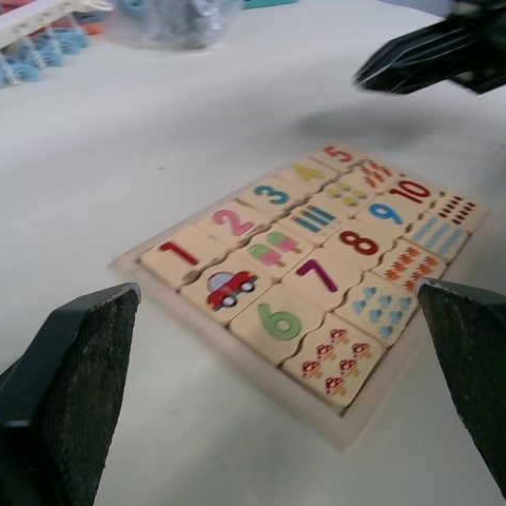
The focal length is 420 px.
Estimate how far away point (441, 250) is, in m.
0.224
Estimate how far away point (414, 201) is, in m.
0.258
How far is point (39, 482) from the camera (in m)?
0.057
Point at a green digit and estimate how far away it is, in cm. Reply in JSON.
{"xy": [286, 334], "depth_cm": 17.1}
